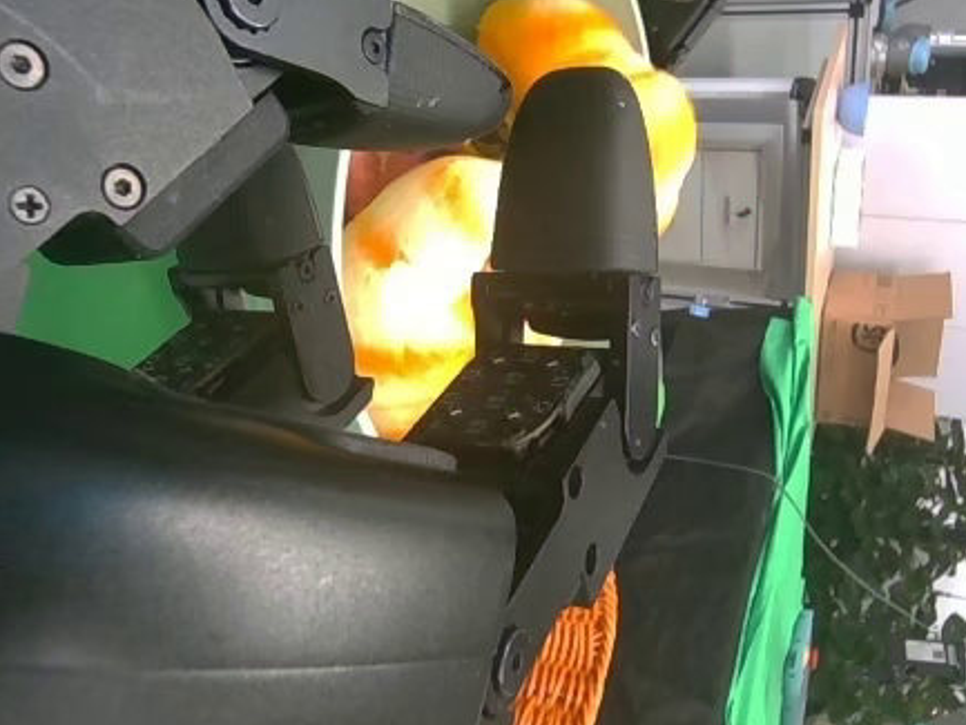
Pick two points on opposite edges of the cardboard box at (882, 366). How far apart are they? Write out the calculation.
Physical size ≈ 45.9 cm
Endpoints: (877, 443), (889, 276)
Size in pixels = √((889 − 877)² + (443 − 276)²) = 167 px
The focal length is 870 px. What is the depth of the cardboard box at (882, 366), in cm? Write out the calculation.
Distance = focal length × physical size ÷ size in pixels = 870 × 45.9 ÷ 167 = 239.1 cm
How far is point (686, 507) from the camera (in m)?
1.084
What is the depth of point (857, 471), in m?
4.159
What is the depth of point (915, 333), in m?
2.333
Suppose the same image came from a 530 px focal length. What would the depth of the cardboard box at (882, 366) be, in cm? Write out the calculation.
Distance = focal length × physical size ÷ size in pixels = 530 × 45.9 ÷ 167 = 145.7 cm
